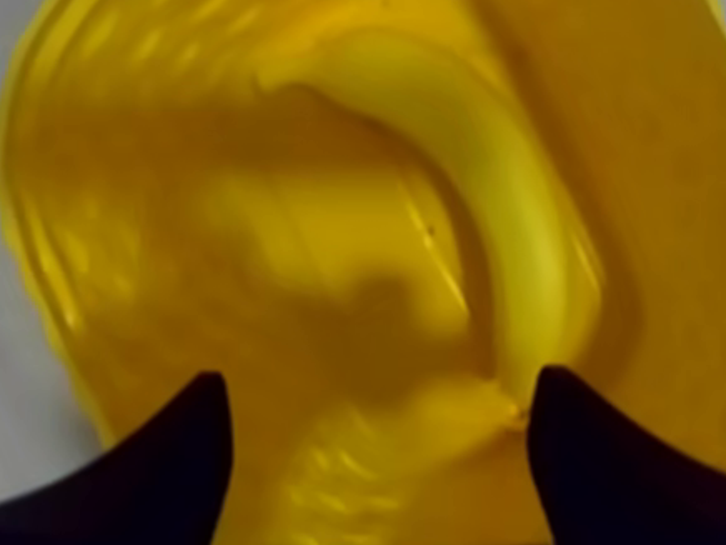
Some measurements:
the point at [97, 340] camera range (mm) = 188
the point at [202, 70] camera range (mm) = 232
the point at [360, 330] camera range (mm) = 262
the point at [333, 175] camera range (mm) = 257
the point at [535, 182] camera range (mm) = 227
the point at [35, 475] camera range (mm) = 334
